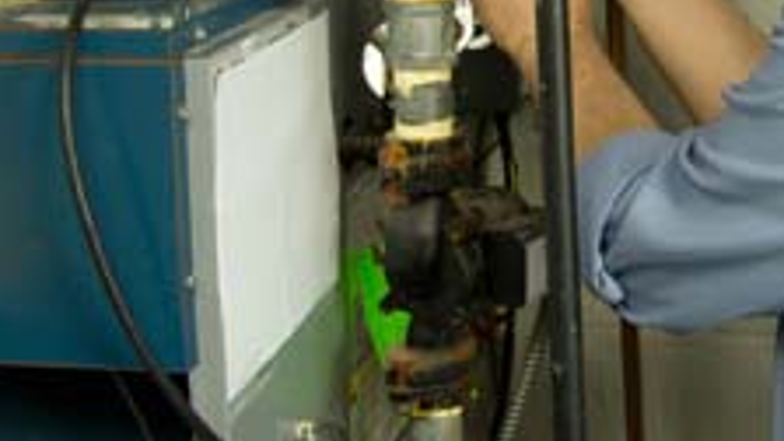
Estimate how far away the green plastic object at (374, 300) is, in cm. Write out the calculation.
Opposite edges: (349, 253), (397, 353)
Physical size ≈ 9.4 cm
Size in pixels = √((397 - 349)² + (353 - 253)²) = 111 px
Focal length ≈ 1740 px
Depth = focal length · physical size / size in pixels = 1740 · 9.4 / 111 = 147.4 cm
